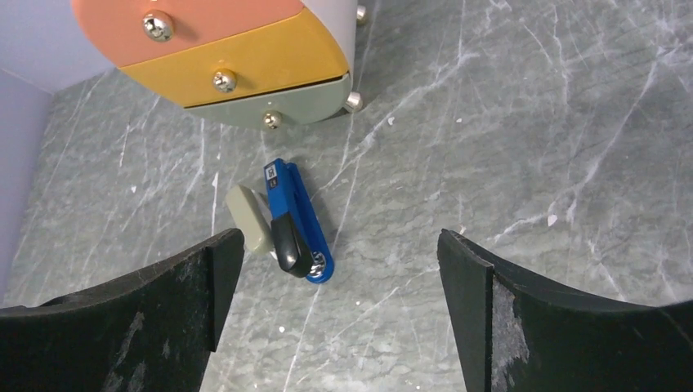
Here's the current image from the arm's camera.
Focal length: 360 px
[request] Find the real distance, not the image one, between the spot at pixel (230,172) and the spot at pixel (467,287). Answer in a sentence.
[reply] The distance of the spot at pixel (230,172) from the spot at pixel (467,287) is about 17 inches.
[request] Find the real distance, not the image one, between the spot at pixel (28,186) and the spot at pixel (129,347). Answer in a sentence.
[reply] The distance of the spot at pixel (28,186) from the spot at pixel (129,347) is about 35 inches.
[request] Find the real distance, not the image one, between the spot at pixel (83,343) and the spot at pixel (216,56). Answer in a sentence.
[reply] The distance of the spot at pixel (83,343) from the spot at pixel (216,56) is about 12 inches.
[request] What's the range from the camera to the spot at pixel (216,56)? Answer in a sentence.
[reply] The distance between the camera and the spot at pixel (216,56) comes out to 12 inches.
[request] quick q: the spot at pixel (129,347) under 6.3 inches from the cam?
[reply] yes
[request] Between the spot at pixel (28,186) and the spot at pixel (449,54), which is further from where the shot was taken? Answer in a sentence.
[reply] Between the spot at pixel (449,54) and the spot at pixel (28,186), the more distant from the lens is the spot at pixel (28,186).
